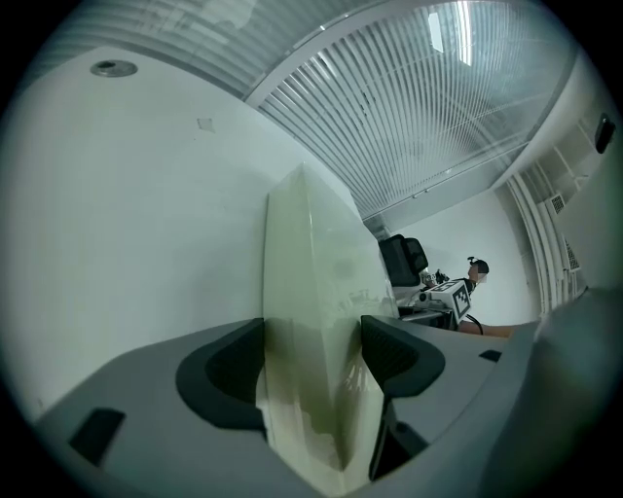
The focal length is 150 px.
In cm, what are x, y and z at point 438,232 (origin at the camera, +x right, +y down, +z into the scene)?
(168.8, -19.3, 160.9)

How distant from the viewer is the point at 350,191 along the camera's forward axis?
0.747 m

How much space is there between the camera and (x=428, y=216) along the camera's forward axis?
163.5 cm

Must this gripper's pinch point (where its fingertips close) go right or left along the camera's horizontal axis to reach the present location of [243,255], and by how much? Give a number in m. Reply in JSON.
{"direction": "left", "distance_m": 0.075}

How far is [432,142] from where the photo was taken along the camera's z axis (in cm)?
47.4

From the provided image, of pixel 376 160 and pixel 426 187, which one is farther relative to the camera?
pixel 426 187

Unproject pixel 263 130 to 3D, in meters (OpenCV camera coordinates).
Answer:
(-0.093, -0.222, 0.228)

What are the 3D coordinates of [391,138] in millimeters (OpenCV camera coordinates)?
(305, -419, 448)

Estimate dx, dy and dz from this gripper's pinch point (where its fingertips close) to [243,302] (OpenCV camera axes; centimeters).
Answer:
(-7.0, -0.3, 1.0)

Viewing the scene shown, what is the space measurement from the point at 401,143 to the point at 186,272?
750 millimetres

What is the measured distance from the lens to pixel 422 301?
9.94 inches

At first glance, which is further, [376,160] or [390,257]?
[390,257]

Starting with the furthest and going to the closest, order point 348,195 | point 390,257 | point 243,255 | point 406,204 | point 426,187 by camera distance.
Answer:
point 390,257 → point 406,204 → point 426,187 → point 348,195 → point 243,255

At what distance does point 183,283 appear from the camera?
8.6 centimetres

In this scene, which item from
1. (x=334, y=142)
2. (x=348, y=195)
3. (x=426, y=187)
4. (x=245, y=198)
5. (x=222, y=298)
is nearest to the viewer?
(x=222, y=298)

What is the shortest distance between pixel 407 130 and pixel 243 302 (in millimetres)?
714

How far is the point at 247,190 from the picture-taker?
0.163m

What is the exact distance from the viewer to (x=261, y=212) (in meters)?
0.170

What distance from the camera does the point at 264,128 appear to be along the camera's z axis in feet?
0.765

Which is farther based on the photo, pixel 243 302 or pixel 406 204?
pixel 406 204

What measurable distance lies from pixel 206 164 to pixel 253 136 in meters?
0.125

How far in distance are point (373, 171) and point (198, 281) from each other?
76.3 centimetres

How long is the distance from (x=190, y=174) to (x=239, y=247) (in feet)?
0.290

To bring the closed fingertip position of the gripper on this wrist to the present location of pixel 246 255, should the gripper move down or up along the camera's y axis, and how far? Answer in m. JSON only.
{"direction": "up", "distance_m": 0.045}

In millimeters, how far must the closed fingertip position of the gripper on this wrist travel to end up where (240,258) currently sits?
91

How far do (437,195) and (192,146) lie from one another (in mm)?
1598

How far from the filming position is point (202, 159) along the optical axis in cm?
12.2
